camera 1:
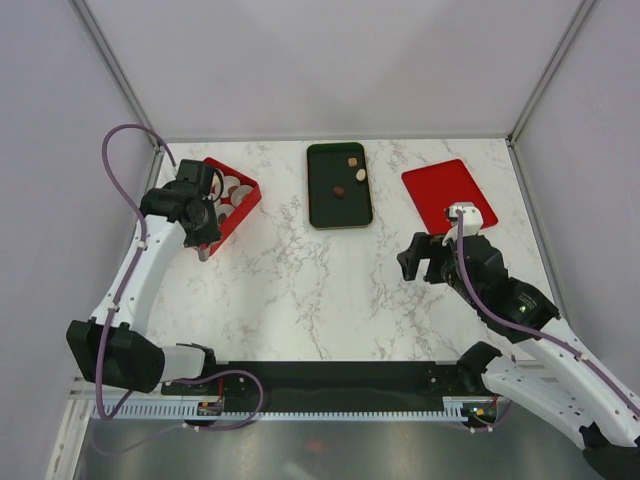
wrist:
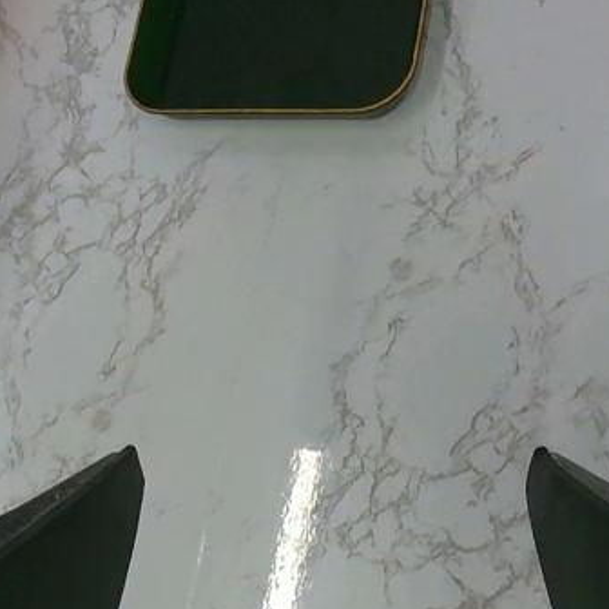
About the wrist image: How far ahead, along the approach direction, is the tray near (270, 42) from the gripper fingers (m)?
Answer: Approx. 0.352 m.
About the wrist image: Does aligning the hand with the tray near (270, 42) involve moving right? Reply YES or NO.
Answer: NO.
